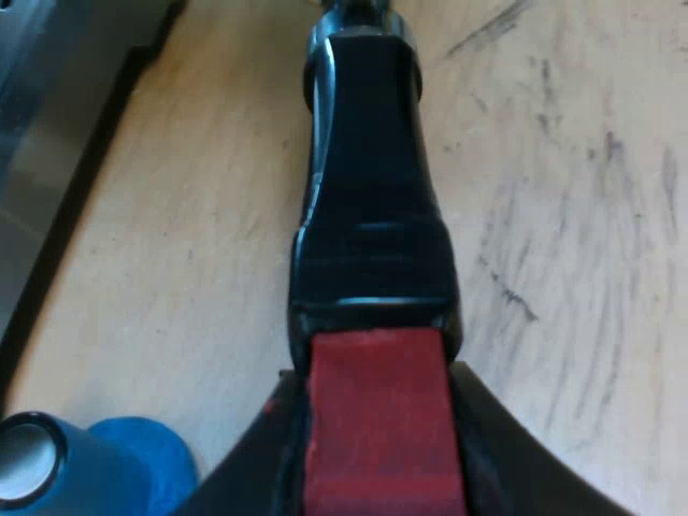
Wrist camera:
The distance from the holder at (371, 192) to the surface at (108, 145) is 0.211 m.
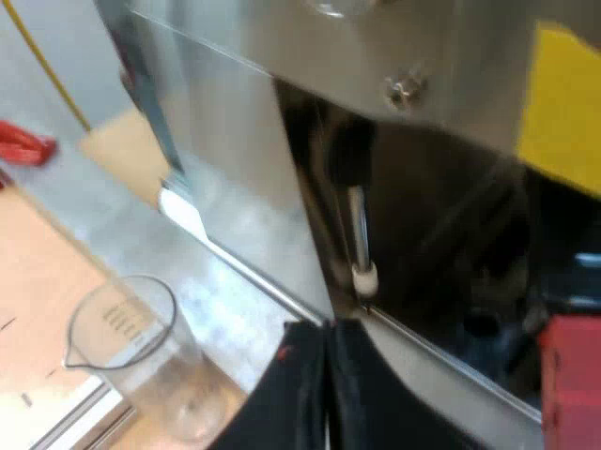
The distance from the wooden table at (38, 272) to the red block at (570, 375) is 0.404 m.
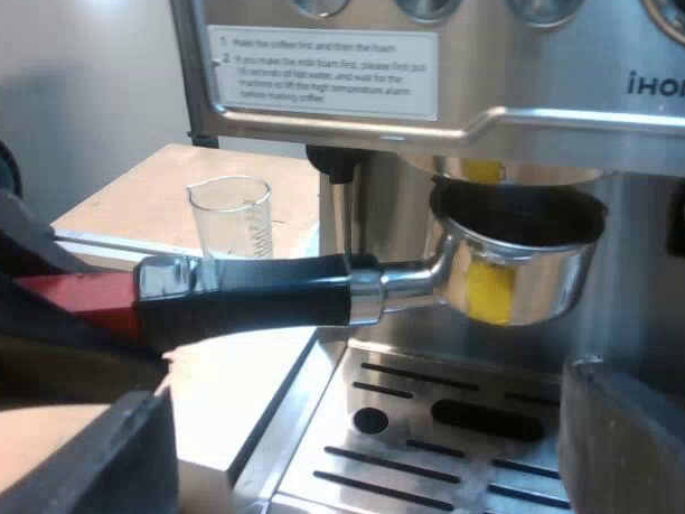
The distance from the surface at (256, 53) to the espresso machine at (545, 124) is 0.088 m.
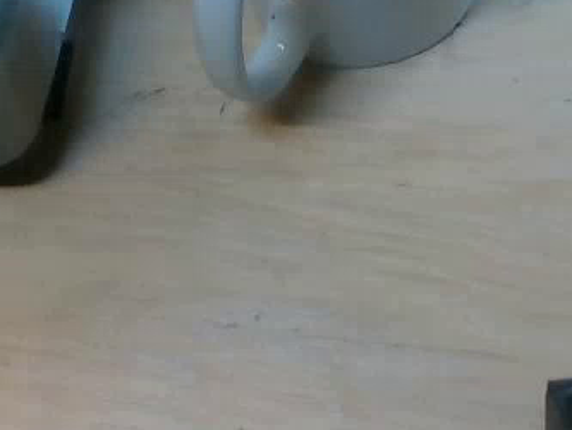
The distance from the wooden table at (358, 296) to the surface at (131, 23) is 0.142 m.
